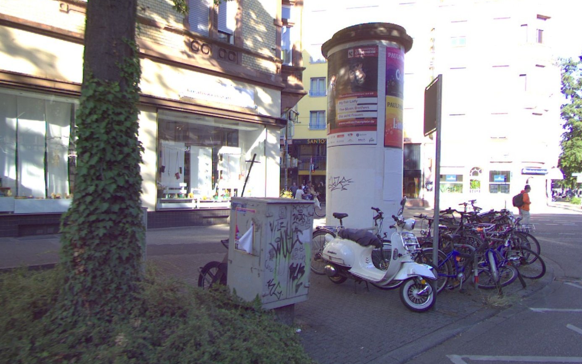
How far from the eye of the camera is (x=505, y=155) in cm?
3407

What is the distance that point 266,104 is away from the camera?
1402 centimetres

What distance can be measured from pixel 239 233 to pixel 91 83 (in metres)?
1.94

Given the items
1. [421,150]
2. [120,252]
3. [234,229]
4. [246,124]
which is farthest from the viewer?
[421,150]

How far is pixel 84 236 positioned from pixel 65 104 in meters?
8.18

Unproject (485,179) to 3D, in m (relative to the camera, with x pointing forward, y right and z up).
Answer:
(34.65, 15.00, 0.19)

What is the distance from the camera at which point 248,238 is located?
13.0 feet

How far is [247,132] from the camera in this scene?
1461 cm

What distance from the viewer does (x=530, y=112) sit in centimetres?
3383

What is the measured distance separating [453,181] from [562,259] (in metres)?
31.3

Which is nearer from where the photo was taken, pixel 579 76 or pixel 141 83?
pixel 141 83

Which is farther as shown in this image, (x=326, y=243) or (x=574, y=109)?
(x=574, y=109)

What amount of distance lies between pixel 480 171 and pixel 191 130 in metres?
27.2

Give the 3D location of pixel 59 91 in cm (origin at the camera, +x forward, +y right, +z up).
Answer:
(907, -529, 201)

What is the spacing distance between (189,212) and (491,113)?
1160 inches

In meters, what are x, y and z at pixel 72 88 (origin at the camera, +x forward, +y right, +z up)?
(9.12, -5.02, 2.08)

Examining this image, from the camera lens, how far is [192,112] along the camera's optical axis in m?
11.9

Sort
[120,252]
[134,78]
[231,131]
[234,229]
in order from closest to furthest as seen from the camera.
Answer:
[134,78], [234,229], [120,252], [231,131]

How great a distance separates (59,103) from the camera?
9.64 m

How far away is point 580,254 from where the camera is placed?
1051 cm

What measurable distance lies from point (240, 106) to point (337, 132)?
6128mm

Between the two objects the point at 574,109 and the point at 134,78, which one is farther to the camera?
the point at 574,109

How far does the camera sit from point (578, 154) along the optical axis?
5922 centimetres
